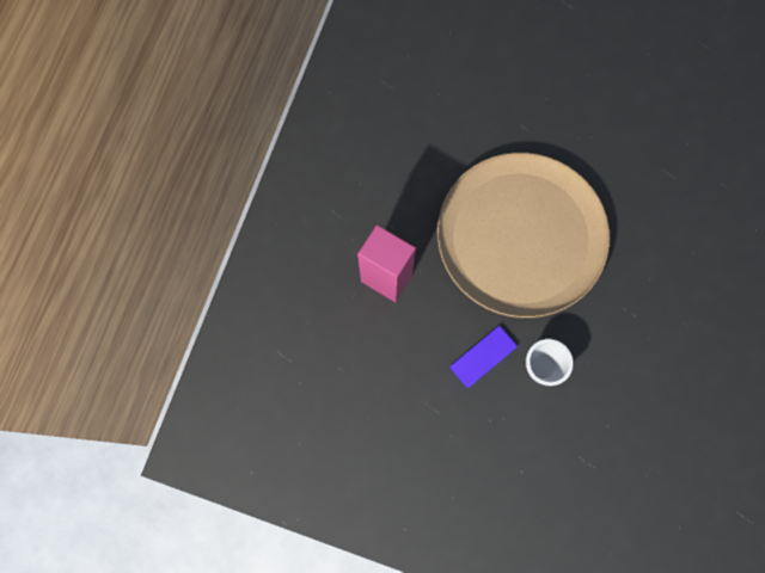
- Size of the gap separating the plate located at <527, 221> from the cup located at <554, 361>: 3.5 centimetres
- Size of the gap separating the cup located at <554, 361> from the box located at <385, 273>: 15.9 centimetres
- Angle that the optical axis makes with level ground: 77°
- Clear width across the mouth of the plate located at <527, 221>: 19.9 centimetres
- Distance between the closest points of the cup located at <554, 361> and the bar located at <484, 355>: 1.9 centimetres
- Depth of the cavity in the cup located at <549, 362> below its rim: 4.2 centimetres
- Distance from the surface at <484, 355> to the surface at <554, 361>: 8.0 centimetres
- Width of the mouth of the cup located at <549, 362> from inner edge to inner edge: 4.4 centimetres
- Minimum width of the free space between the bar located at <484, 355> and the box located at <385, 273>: 9.9 centimetres
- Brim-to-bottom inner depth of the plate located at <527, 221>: 1.7 centimetres
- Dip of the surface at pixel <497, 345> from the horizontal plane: 0°
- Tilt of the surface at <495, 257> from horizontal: 0°
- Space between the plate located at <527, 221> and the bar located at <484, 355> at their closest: 1.5 centimetres
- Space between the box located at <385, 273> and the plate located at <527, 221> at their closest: 3.8 centimetres
